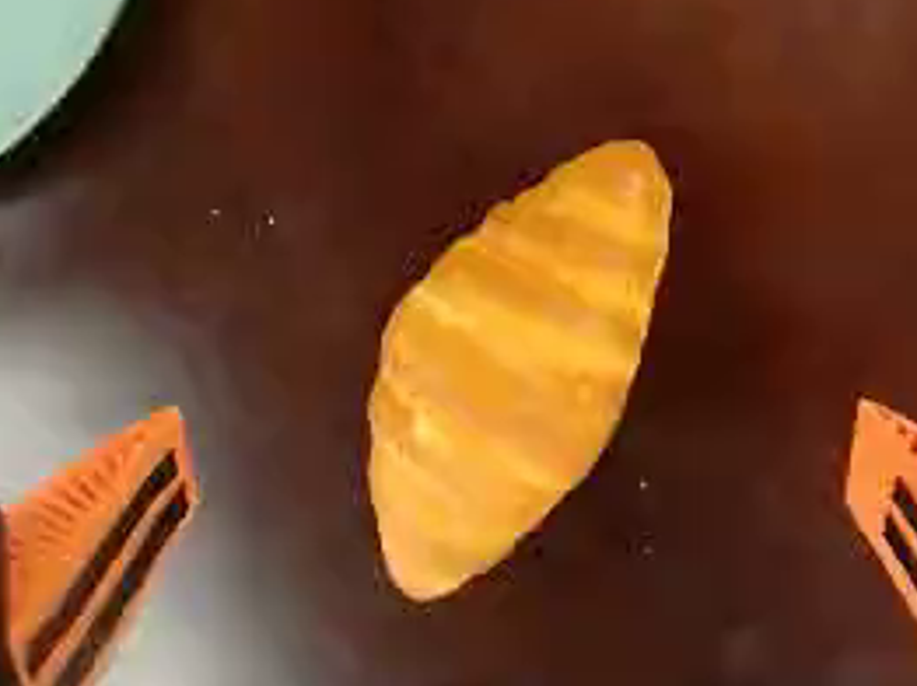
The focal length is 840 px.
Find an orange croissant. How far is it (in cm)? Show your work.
Pixel: (512, 348)
Opposite edges: (375, 504), (669, 210)
Apparent size = √((669 − 375)² + (504 − 210)²) = 416 px
Physical size ≈ 11.3 cm
Distance from the camera = focal length × physical size ÷ apparent size = 840 × 11.3 ÷ 416 = 22.8 cm
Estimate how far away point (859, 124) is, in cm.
22.7
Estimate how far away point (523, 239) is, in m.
0.215
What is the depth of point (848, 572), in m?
0.238
